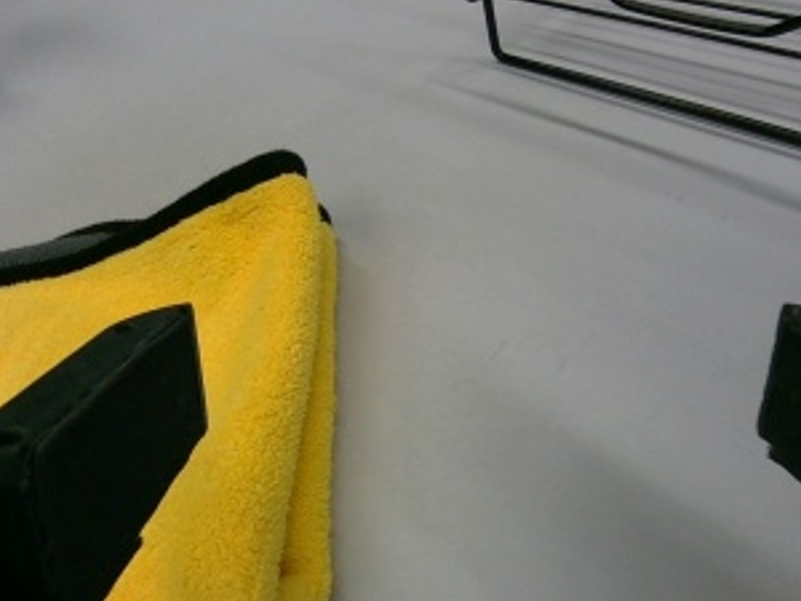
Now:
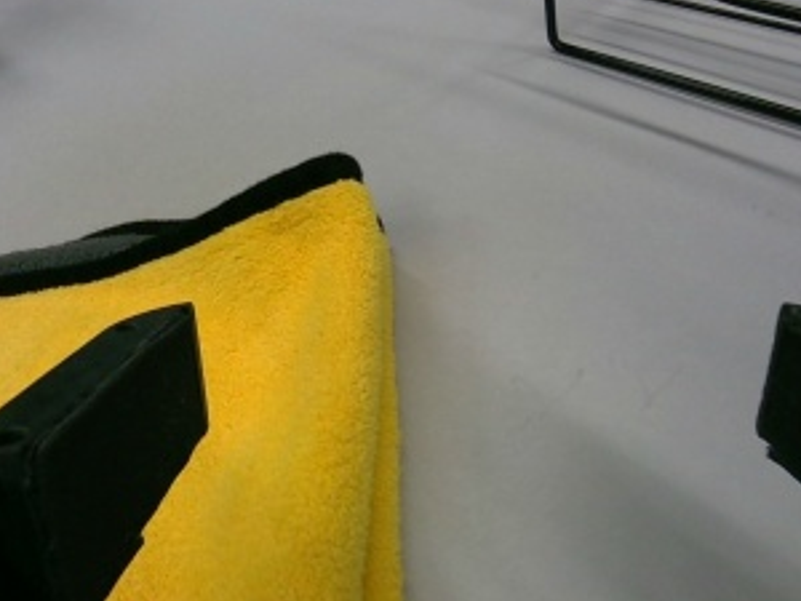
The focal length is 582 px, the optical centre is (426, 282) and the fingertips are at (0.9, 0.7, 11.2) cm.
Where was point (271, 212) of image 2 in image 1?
[222, 204]
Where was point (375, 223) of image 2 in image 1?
[316, 212]
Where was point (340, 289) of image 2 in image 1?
[280, 269]
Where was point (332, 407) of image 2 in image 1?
[266, 369]
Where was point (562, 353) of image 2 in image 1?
[488, 327]
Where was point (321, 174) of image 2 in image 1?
[267, 170]
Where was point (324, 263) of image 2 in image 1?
[269, 248]
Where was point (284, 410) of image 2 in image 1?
[226, 377]
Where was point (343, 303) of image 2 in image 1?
[281, 281]
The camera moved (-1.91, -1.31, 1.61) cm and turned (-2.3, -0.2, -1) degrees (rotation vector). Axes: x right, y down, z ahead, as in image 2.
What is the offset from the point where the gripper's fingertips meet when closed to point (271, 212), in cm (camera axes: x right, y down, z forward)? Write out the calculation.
Same point in image 1: (222, 204)
Lens distortion: small
Without the rotation = (222, 204) rotated by (2.3, 0.2, 1) degrees = (225, 177)
Disparity in x = 225 - 271 = -46 px
Pixels from centre = 225 - 426 = -201 px
Depth = (focal length * move right - pixels from centre * move ahead) / disparity = (582 * (-1.91) - (-201) * 1.61) / (-46) = (-1111.62 - (-323.61)) / (-46) = -788.01 / (-46) = 17.1 cm
Right of the camera = (x - centre x) * depth / focal length = (271 - 426) * 17.1 / 582 = -4.6 cm
Down from the camera = (y - centre y) * depth / focal length = (212 - 282) * 17.1 / 582 = -2.1 cm
From the fingertips = (right, down, depth) - fingertips = (-4.6, -2.1, 17.1) - (0.9, 0.7, 11.2) = (-5.5, -2.8, 5.9) cm
Between the fingers? no
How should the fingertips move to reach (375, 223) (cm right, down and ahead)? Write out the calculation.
Same point in image 1: (316, 212)
Lens distortion: small
Without the rotation = (316, 212) rotated by (2.3, 0.2, 1) degrees = (319, 186)
Disparity in x = 319 - 375 = -56 px
Pixels from centre = 319 - 426 = -107 px
Depth = (focal length * move right - pixels from centre * move ahead) / disparity = (582 * (-1.91) - (-107) * 1.61) / (-56) = (-1111.62 - (-172.27)) / (-56) = -939.35 / (-56) = 16.8 cm
Right of the camera = (x - centre x) * depth / focal length = (375 - 426) * 16.8 / 582 = -1.5 cm
Down from the camera = (y - centre y) * depth / focal length = (223 - 282) * 16.8 / 582 = -1.7 cm
From the fingertips = (right, down, depth) - fingertips = (-1.5, -1.7, 16.8) - (0.9, 0.7, 11.2) = (-2.4, -2.4, 5.6) cm
Between the fingers? no
